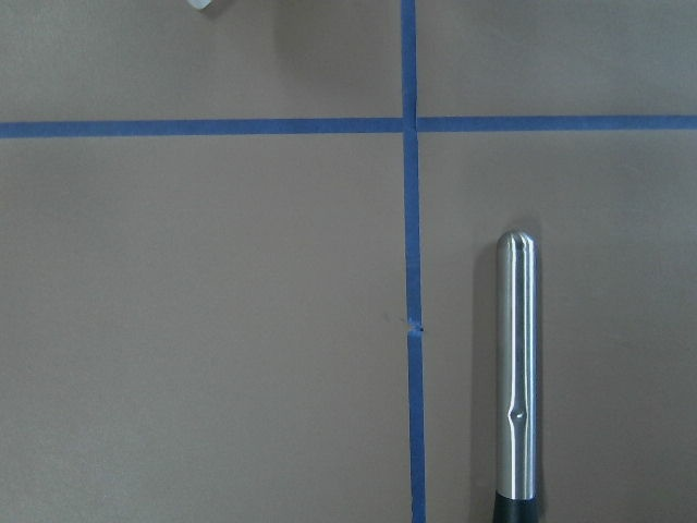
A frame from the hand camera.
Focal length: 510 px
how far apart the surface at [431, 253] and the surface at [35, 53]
11.2in
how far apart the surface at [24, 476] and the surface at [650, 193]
18.2in
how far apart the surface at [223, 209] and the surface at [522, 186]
7.9in
